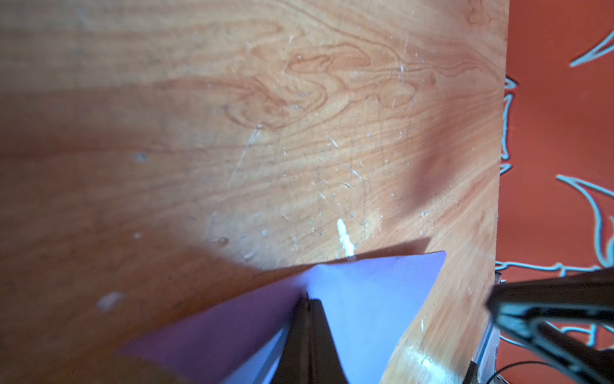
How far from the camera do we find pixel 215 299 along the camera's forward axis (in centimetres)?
7.2

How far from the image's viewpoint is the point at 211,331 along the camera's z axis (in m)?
0.07

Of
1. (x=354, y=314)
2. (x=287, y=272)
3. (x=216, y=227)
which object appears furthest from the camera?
(x=354, y=314)

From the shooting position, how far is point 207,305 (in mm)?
70

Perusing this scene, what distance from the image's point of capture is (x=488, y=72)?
0.27 meters

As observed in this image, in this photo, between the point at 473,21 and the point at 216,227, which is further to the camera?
the point at 473,21

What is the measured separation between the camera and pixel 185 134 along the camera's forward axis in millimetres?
61

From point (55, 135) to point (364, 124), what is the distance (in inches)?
4.34

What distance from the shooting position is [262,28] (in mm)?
73

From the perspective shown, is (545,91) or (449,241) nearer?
(449,241)

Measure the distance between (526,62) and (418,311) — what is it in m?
0.45

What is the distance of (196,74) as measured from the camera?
0.06 metres

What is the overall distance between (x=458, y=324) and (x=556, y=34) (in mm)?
440

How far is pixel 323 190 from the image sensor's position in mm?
99

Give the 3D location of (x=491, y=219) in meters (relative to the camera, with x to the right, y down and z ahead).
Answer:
(0.300, 0.043, 0.357)

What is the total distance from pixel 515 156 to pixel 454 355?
35.4 cm

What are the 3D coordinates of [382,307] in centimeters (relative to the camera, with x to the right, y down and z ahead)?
(4.9, 7.0, 14.4)

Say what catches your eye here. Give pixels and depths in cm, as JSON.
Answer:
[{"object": "purple sheet", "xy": [371, 294], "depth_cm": 13.3}]
